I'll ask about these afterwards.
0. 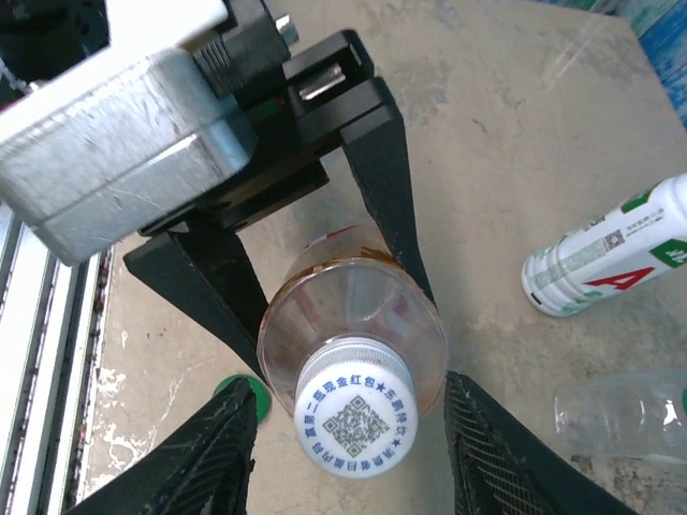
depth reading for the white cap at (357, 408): 3.8 in.
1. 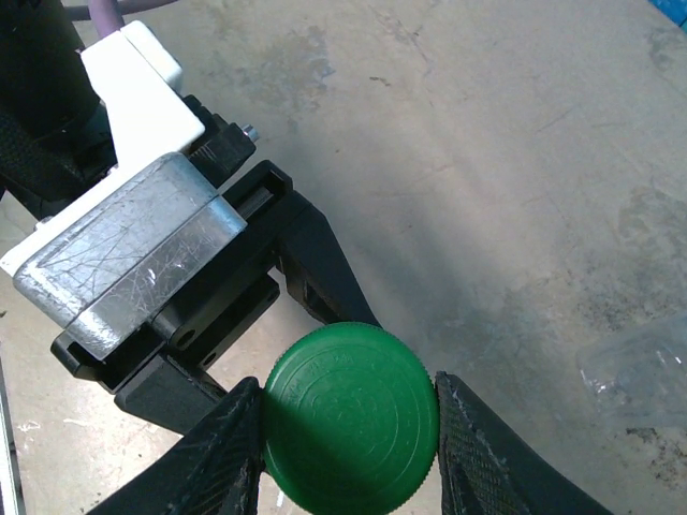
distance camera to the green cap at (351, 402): 3.5 in.
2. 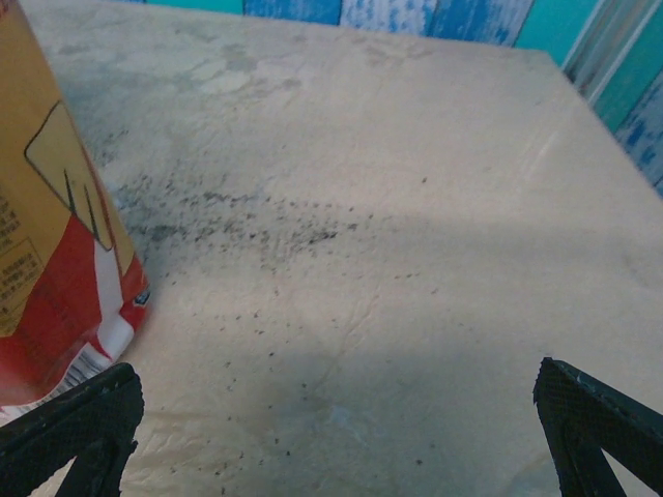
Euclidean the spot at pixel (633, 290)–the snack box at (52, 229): 10.7 in.
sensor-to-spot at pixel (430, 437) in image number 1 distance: 3.5 in.
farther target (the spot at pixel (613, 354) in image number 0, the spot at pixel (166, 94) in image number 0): The spot at pixel (613, 354) in image number 0.
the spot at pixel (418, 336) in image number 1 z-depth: 12.1 in.
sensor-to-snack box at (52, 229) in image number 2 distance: 4.2 in.
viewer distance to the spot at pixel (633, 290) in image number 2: 8.8 in.
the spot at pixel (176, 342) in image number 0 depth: 12.3 in.
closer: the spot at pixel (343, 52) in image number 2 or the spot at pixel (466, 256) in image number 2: The spot at pixel (466, 256) in image number 2.
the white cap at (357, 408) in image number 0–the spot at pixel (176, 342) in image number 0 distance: 10.0 in.
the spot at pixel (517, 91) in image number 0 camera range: 20.9 in.
